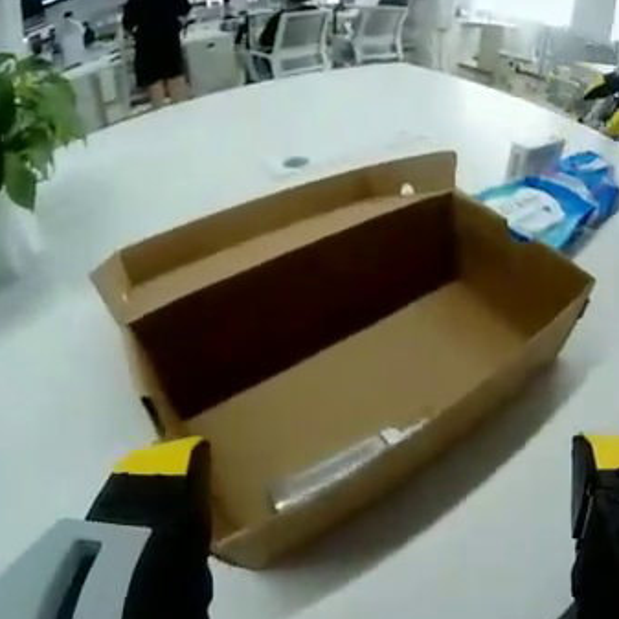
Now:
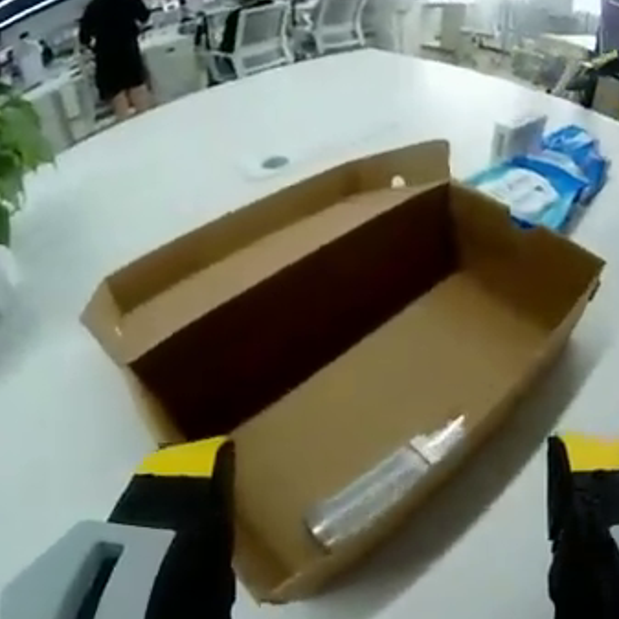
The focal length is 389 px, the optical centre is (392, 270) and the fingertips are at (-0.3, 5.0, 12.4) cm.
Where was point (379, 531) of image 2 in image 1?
[336, 507]
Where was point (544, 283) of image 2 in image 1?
[533, 296]
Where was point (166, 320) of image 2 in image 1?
[170, 290]
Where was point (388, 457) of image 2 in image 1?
[359, 443]
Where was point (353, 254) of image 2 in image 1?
[349, 250]
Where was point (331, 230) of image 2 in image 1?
[332, 226]
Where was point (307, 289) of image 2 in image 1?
[303, 278]
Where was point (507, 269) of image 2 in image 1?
[501, 280]
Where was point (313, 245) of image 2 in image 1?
[312, 237]
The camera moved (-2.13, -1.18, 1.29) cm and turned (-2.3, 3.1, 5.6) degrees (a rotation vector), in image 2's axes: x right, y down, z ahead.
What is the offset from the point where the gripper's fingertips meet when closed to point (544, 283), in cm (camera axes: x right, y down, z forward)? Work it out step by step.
Match in image 1: (533, 296)
Lens distortion: small
Without the rotation = (533, 296) rotated by (2.3, -3.1, -5.6) degrees = (511, 267)
Shift in x = 511 - 544 = -33 px
Pixels from centre = 511 - 392 = 119 px
Depth = (focal length × move right - pixels from centre × move ahead) / shift = (389 × (-2.13) - 119 × 1.29) / (-33) = (-828.57 - 153.51) / (-33) = -982.08 / (-33) = 29.8 cm
Right of the camera ≈ 12.3 cm
Down from the camera ≈ 1.1 cm
From the fingertips = (right, down, depth) - fingertips = (12.3, 1.1, 29.8) - (-0.3, 5.0, 12.4) = (12.6, -3.9, 17.4) cm
Would closing now pinch that exact spot? no
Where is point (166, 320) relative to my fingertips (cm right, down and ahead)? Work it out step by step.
Match in image 1: (170, 290)
Lens distortion: large, but it has little effect on this depth
Without the rotation = (170, 290) rotated by (2.3, -3.1, -5.6) degrees = (144, 298)
Shift in x = 144 - 166 = -22 px
Pixels from centre = 144 - 392 = -248 px
Depth = (focal length × move right - pixels from centre × move ahead) / shift = (389 × (-2.13) - (-248) × 1.29) / (-22) = (-828.57 - (-319.92)) / (-22) = -508.65 / (-22) = 23.1 cm
Right of the camera ≈ -15.4 cm
Down from the camera ≈ 3.4 cm
From the fingertips = (right, down, depth) - fingertips = (-15.4, 3.4, 23.1) - (-0.3, 5.0, 12.4) = (-15.1, -1.6, 10.7) cm
Would closing now pinch that exact spot? no
